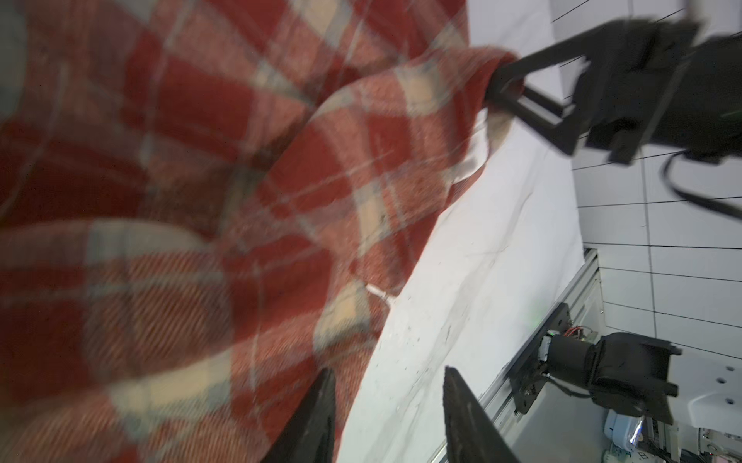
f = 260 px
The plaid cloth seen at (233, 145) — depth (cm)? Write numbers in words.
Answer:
sixteen centimetres
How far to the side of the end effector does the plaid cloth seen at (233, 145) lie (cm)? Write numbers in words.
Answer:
left by nine centimetres
